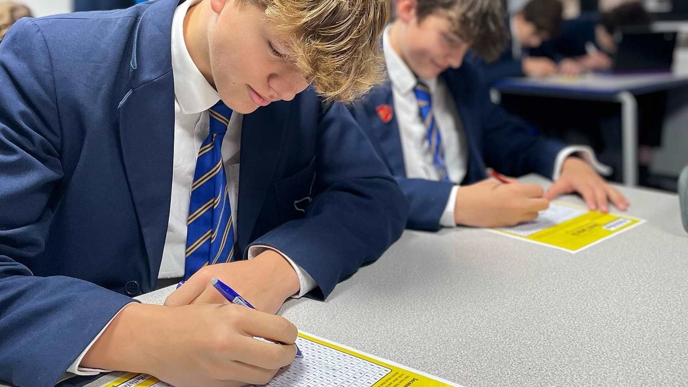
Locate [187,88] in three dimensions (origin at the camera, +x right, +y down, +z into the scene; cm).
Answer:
(-24, -16, 101)

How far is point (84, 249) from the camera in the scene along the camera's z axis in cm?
101

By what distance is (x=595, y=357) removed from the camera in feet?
2.59

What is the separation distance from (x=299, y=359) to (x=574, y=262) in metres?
0.55

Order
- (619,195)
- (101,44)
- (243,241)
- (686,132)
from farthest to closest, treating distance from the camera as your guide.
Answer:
(686,132) → (619,195) → (243,241) → (101,44)

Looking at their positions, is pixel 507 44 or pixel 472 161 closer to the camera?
pixel 472 161

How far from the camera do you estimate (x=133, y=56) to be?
97cm

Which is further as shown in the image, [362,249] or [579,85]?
[579,85]

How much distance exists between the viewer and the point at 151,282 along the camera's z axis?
1.06 metres

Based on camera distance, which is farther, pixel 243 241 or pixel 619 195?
pixel 619 195

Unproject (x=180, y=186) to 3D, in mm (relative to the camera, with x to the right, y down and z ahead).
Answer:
(-267, -11, 1070)

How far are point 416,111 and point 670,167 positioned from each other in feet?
8.43

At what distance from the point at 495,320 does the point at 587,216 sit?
59cm

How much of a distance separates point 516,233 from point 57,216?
0.82 metres

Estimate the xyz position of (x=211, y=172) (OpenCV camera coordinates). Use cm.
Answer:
(-22, -3, 107)

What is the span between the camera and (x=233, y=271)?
0.90 metres

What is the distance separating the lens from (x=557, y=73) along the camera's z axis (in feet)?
12.4

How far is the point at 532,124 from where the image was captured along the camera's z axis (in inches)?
132

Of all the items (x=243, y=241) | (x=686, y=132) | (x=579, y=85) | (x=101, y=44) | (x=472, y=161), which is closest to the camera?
(x=101, y=44)

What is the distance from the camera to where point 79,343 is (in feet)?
2.40

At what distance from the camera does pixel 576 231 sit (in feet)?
4.19

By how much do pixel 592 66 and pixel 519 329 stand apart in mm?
3829

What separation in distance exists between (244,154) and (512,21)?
3.64 metres
